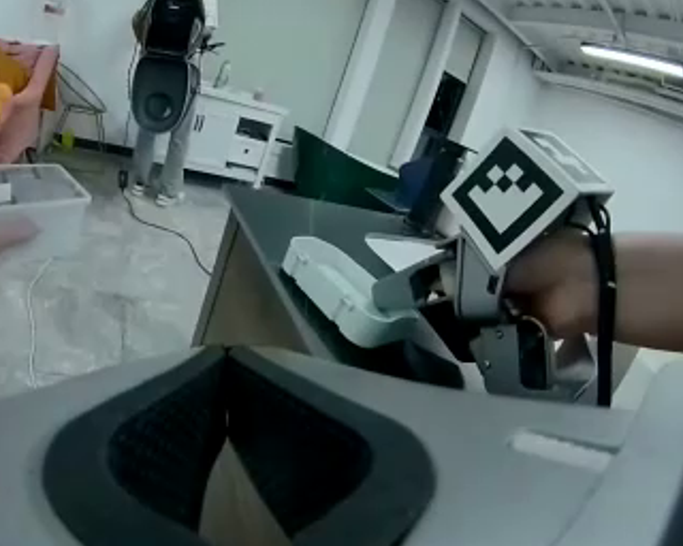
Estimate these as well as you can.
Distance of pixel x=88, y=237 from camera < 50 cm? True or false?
false
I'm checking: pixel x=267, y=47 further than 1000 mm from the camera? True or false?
true
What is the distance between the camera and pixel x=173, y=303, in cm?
Depth: 121.8 cm.
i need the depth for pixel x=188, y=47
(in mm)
That's 1264 mm.
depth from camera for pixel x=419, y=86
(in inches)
The camera is 140.2 in from pixel x=419, y=86.
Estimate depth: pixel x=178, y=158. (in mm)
Estimated at 1716 mm.
